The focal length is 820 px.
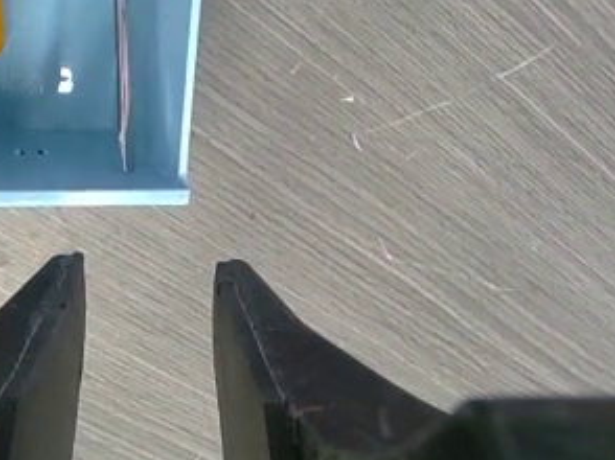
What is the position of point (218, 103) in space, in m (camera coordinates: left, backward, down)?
(0.032, -0.296, -0.046)

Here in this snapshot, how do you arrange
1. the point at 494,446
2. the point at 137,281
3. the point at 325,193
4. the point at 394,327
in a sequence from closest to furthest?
1. the point at 494,446
2. the point at 137,281
3. the point at 325,193
4. the point at 394,327

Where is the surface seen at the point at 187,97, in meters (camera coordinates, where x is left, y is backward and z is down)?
(0.031, -0.211, -0.035)

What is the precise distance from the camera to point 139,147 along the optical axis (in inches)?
9.51

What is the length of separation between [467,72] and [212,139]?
0.365 feet

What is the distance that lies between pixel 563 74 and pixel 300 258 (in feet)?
0.453

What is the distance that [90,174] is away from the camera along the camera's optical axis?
0.222 metres

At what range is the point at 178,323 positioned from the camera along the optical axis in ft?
1.037

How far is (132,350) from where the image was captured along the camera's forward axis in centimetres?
31.0

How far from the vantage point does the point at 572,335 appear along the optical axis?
16.26 inches

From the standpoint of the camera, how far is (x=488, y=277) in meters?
0.379

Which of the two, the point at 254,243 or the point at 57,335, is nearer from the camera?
the point at 57,335

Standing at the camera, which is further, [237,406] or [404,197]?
[404,197]

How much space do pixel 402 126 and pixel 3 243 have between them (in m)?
0.162

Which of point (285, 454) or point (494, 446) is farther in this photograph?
point (285, 454)

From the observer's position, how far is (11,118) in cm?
25.8

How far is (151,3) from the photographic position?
0.230 metres

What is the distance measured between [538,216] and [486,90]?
0.066m

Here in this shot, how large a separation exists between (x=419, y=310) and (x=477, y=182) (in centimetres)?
5.9

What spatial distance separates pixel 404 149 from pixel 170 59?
0.142m

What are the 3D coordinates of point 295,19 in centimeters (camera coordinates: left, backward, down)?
(0.4, -30.1, -7.7)

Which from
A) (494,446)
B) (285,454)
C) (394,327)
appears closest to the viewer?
(494,446)

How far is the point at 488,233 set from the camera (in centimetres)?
37.2
